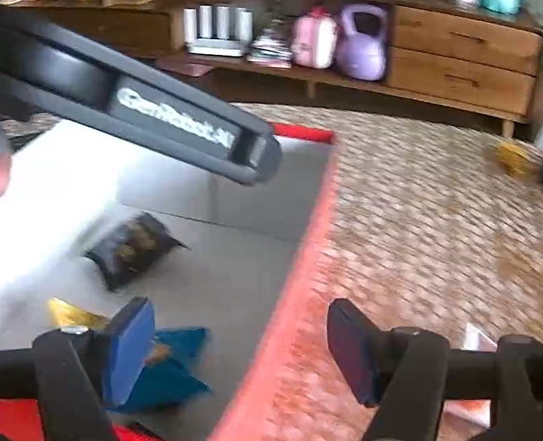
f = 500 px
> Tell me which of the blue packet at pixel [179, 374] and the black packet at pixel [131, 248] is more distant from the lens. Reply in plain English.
Between the blue packet at pixel [179, 374] and the black packet at pixel [131, 248], the one lying at greater depth is the black packet.
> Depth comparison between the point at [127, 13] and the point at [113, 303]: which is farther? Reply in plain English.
Seen from the camera, of the point at [127, 13] and the point at [113, 303] the further one is the point at [127, 13].
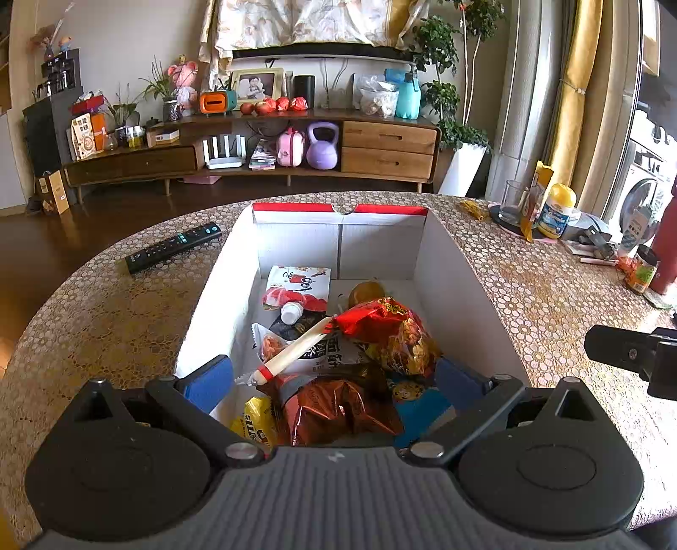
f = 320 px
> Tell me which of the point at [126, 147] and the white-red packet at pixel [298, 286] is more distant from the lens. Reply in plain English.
Between the point at [126, 147] and the white-red packet at pixel [298, 286], the one lying at greater depth is the point at [126, 147].
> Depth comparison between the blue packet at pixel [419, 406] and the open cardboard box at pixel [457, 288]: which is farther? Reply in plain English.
Seen from the camera, of the blue packet at pixel [419, 406] and the open cardboard box at pixel [457, 288] the further one is the open cardboard box.
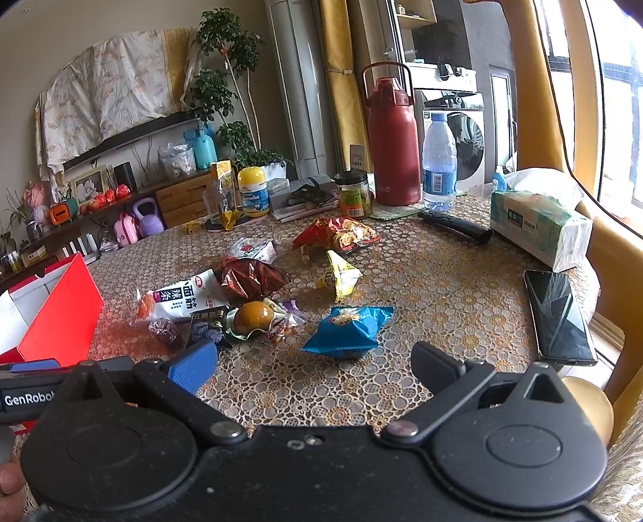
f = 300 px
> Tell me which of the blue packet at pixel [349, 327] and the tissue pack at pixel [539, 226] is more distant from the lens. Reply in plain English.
Between the blue packet at pixel [349, 327] and the tissue pack at pixel [539, 226], the one lying at greater depth is the tissue pack.
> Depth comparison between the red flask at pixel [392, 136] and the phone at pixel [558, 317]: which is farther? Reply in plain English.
Seen from the camera, of the red flask at pixel [392, 136] and the phone at pixel [558, 317] the further one is the red flask.
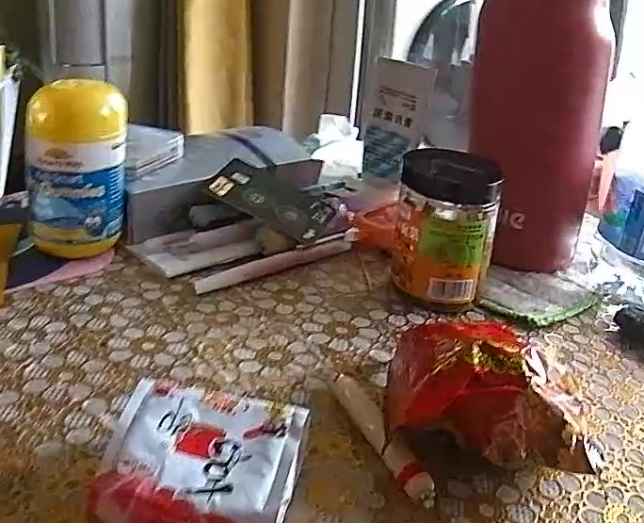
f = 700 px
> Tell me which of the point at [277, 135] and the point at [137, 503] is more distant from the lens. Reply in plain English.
Between the point at [277, 135] and the point at [137, 503], the one lying at greater depth is the point at [277, 135].
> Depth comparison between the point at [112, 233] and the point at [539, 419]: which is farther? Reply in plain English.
Seen from the camera, of the point at [112, 233] and the point at [539, 419] the further one is the point at [112, 233].
